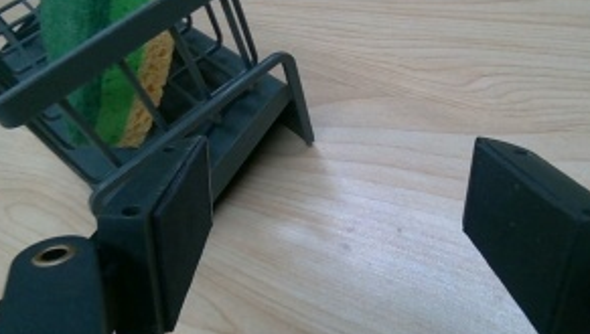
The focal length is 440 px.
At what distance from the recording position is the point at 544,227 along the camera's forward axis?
0.07 m

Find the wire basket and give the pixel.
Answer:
[27, 86]

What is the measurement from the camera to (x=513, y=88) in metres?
0.21

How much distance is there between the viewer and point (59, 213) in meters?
0.23

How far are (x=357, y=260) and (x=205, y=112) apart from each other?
83mm

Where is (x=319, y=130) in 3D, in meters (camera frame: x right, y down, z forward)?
(0.012, -0.019, 0.221)

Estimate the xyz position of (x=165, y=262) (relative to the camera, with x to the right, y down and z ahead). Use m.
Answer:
(-0.021, 0.016, 0.073)

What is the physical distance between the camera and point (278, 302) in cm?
17.4

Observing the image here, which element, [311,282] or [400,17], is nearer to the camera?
[311,282]

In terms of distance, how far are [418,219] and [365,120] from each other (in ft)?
0.20

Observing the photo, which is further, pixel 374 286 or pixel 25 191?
pixel 25 191

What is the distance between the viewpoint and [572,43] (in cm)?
22.0

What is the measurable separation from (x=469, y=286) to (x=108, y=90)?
0.14 metres

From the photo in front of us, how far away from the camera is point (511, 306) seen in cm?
15.3

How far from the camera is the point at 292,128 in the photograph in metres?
0.22

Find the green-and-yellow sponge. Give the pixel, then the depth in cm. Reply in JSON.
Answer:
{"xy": [92, 13], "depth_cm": 13.1}

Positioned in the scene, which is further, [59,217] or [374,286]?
[59,217]

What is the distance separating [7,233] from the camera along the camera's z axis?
226 mm
